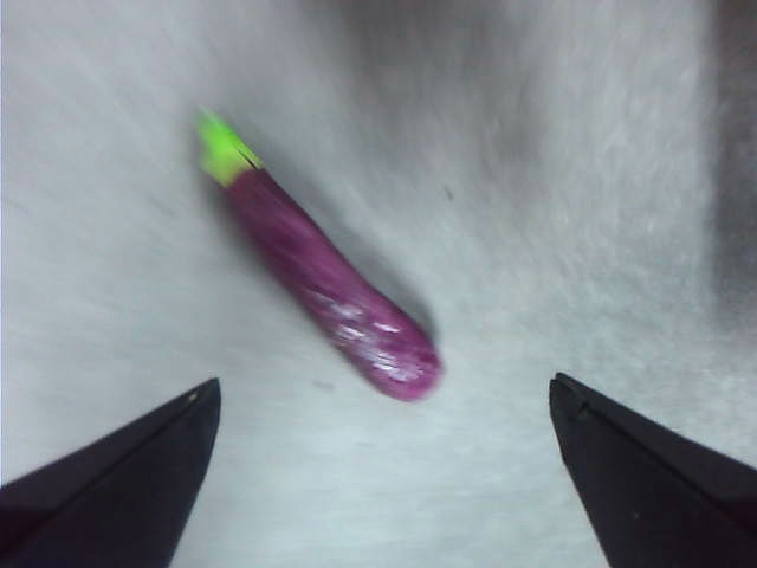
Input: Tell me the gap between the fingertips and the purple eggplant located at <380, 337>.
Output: The purple eggplant located at <380, 337> is 115 mm away.
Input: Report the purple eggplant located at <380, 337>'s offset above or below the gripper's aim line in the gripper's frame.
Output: In the tool frame, the vertical correction needed to align with the purple eggplant located at <380, 337> is 38 mm down.
